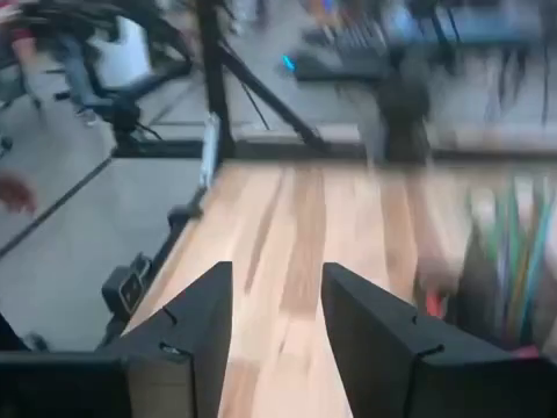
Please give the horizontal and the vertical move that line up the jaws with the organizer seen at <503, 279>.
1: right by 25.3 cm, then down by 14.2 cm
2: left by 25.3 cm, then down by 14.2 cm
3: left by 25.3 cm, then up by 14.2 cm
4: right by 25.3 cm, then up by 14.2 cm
1
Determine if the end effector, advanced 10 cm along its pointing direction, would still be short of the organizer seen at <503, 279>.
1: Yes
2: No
1
